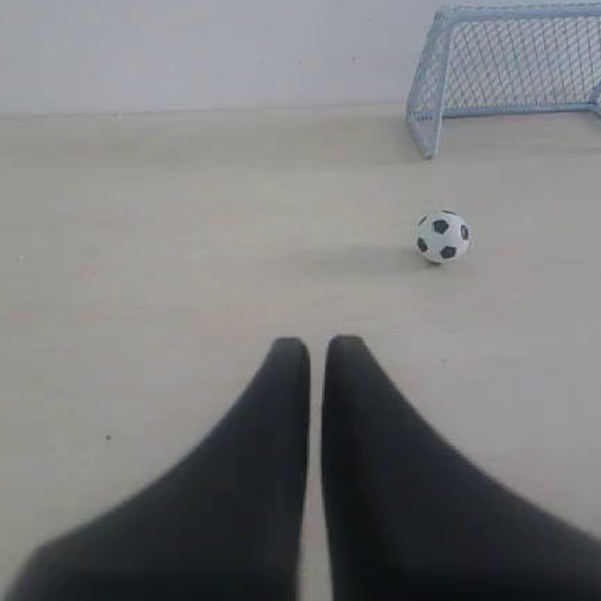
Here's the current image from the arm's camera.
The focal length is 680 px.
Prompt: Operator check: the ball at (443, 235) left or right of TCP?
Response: Right.

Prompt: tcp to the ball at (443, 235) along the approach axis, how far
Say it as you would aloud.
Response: Three hundred eleven millimetres.

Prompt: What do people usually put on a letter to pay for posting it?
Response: A postage stamp

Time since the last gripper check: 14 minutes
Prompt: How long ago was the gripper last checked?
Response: The gripper was last checked 14 minutes ago.

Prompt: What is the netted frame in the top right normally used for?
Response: Scoring goals in soccer

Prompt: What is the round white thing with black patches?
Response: A small soccer ball

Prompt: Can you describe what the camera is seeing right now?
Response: Two dark gripper fingers reach over a pale, mostly bare surface. A small black and white soccer ball sits toward the upper right, with a light-framed toy goal behind it. A plain pale wall runs along the back.

